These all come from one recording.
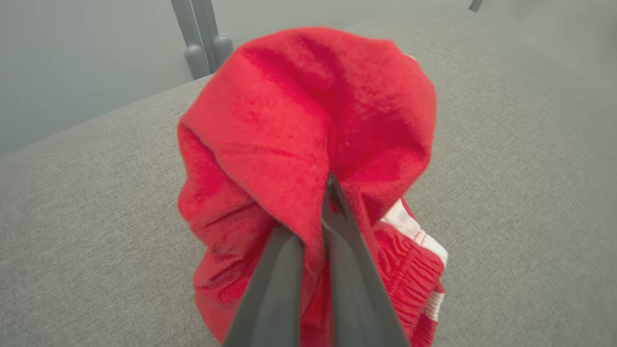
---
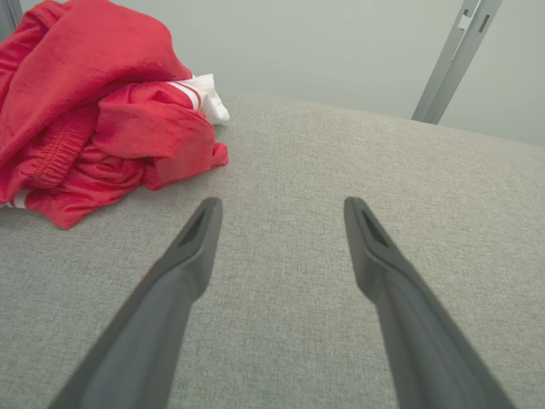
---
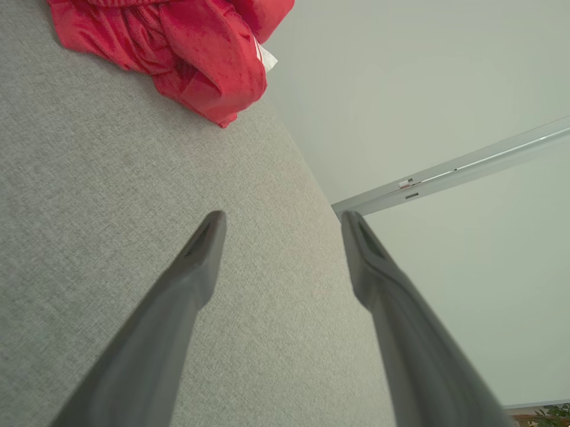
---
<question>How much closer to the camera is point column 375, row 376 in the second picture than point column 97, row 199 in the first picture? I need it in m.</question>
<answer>0.046</answer>
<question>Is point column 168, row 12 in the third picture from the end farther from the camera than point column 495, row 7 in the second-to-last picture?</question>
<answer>No.</answer>
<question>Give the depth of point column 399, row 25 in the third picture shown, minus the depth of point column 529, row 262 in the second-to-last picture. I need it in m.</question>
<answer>0.353</answer>
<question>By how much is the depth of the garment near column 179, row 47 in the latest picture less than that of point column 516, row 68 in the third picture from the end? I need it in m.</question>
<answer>0.201</answer>
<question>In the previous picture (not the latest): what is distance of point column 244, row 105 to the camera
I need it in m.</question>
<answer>0.415</answer>
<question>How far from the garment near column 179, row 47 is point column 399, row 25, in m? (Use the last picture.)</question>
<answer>0.607</answer>
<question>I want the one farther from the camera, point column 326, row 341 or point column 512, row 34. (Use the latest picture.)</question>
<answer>point column 512, row 34</answer>
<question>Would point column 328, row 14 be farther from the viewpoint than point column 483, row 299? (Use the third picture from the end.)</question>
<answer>Yes.</answer>
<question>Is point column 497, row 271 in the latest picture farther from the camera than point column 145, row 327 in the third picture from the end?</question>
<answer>Yes.</answer>
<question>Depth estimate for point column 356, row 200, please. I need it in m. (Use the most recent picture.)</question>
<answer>0.860</answer>
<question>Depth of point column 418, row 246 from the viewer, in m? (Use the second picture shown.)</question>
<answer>0.257</answer>
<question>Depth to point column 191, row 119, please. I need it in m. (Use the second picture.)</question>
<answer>0.205</answer>
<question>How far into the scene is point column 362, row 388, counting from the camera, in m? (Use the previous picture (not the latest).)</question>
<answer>0.183</answer>
